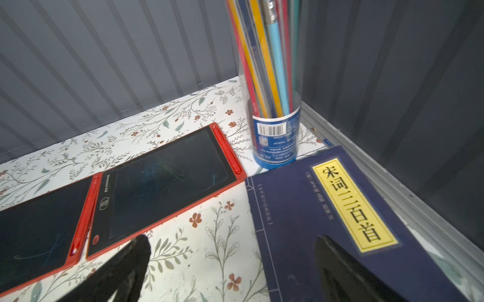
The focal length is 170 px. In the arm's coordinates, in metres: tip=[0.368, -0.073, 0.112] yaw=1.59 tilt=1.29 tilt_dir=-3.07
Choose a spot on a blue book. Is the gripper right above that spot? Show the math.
Blue book: at (327, 222)
Going straight down, the gripper lands at: (253, 284)
Error right in the image: about 0.078 m
Error up in the image: about 0.043 m
Image right, in the arm's axes = (cos(yaw), sin(yaw)) = (cos(1.59), sin(1.59)) = (-0.019, 1.000)
Image up, in the arm's axes = (-sin(yaw), cos(yaw)) = (-1.000, -0.019)
Move = error right * image right + error up * image up = 0.078 * (-0.019, 1.000) + 0.043 * (-1.000, -0.019) = (-0.044, 0.077) m
New position = tip + move = (0.368, -0.073) + (-0.044, 0.077) = (0.324, 0.004) m
Distance to move = sqrt((-0.044)^2 + 0.077^2) = 0.089 m
Lined up (within 0.02 m)? 0.089 >= 0.02, so no
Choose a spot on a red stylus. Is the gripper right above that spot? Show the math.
Red stylus: at (226, 150)
Going straight down, the gripper lands at: (253, 284)
Error right in the image: about -0.032 m
Error up in the image: about 0.164 m
Image right, in the arm's axes = (cos(yaw), sin(yaw)) = (cos(1.59), sin(1.59)) = (-0.019, 1.000)
Image up, in the arm's axes = (-sin(yaw), cos(yaw)) = (-1.000, -0.019)
Move = error right * image right + error up * image up = -0.032 * (-0.019, 1.000) + 0.164 * (-1.000, -0.019) = (-0.163, -0.035) m
New position = tip + move = (0.368, -0.073) + (-0.163, -0.035) = (0.205, -0.108) m
Distance to move = sqrt((-0.163)^2 + (-0.035)^2) = 0.167 m
Lined up (within 0.02 m)? 0.167 >= 0.02, so no
